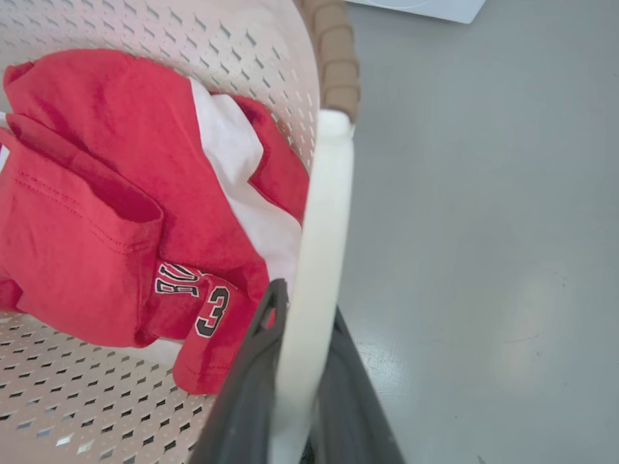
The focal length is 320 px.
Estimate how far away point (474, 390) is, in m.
0.214
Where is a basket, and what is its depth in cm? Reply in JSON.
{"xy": [67, 414], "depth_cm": 17.6}
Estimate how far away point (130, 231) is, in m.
0.147
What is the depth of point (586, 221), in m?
0.203
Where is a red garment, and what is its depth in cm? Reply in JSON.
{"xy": [109, 250], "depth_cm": 14.9}
